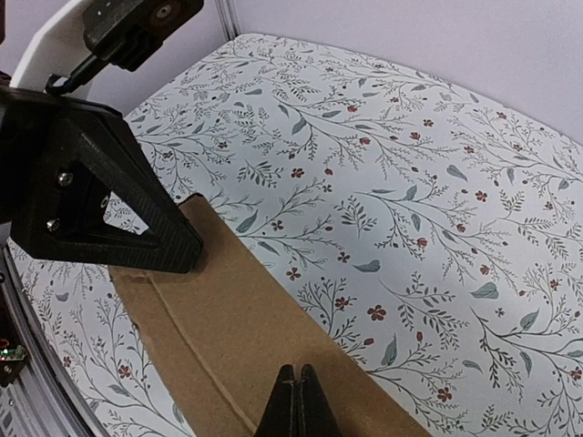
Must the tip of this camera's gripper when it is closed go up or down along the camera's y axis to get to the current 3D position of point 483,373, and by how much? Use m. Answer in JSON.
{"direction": "down", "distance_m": 0.096}

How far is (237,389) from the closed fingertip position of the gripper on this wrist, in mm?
22

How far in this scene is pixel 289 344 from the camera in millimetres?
106

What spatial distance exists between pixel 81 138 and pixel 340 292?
0.26 m

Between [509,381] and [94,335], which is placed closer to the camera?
[509,381]

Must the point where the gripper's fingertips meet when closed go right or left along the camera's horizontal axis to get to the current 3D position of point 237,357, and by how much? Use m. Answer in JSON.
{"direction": "left", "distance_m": 0.021}

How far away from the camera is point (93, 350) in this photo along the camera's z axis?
0.29 m

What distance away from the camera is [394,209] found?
34.2cm

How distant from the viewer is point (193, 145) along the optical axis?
0.45m

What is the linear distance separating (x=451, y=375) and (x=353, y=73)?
48.5 cm

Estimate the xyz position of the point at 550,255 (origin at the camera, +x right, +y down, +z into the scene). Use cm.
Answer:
(30.6, 4.6, 27.9)

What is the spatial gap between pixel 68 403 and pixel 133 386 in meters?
0.10

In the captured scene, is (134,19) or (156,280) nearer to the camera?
(134,19)

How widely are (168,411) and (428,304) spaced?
0.909 feet

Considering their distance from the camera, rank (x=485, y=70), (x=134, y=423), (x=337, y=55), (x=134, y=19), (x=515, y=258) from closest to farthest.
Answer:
(x=134, y=19), (x=134, y=423), (x=515, y=258), (x=485, y=70), (x=337, y=55)

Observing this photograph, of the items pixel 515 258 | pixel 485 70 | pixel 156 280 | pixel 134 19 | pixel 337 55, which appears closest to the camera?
pixel 134 19

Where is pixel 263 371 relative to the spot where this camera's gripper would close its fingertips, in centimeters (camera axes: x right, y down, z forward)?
(-1.1, 0.2, 0.7)

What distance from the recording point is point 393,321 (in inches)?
10.81

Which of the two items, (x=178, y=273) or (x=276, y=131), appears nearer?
(x=178, y=273)

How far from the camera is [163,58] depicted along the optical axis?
58.9 cm

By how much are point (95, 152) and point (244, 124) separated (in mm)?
378

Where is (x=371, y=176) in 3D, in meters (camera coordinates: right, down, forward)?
(0.097, -0.050, 0.373)

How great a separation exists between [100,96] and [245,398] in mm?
635

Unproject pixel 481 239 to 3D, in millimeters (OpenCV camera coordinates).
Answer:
(213, 26, 306)

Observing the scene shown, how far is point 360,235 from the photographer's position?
0.33 metres

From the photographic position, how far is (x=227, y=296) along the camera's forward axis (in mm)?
119

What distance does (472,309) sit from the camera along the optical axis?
0.27 m
